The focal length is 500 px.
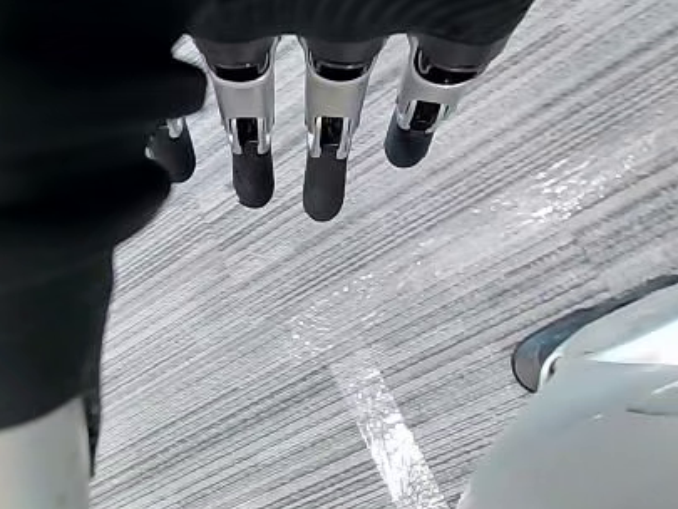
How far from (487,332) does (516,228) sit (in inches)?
4.44

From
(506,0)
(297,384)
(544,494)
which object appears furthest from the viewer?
(297,384)

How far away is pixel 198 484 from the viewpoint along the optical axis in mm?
660

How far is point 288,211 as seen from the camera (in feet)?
2.021

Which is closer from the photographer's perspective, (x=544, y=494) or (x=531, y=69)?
(x=544, y=494)

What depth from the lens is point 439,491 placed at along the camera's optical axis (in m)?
0.565

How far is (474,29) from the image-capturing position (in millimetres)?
83

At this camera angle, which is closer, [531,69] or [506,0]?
[506,0]

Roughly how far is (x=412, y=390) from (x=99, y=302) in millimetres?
545

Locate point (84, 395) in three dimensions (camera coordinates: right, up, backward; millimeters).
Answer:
(-32, -18, -62)

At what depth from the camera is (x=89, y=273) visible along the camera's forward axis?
54 millimetres

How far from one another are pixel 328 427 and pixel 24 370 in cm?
58.3

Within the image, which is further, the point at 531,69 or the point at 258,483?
the point at 258,483

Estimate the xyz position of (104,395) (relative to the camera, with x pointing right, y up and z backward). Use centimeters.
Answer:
(-34.6, -20.9, -72.1)

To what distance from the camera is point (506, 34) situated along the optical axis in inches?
3.52

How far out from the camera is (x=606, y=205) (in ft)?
1.722

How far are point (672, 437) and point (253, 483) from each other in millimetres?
562

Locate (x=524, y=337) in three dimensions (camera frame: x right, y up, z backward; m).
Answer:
(0.188, -0.084, -0.541)

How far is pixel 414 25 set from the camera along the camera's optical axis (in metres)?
0.078

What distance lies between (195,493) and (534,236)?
0.528 m

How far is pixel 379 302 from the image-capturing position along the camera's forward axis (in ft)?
1.915

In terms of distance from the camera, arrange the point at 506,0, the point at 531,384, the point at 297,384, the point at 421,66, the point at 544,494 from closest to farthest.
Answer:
the point at 506,0 < the point at 421,66 < the point at 544,494 < the point at 531,384 < the point at 297,384

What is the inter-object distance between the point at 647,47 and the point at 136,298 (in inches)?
26.63
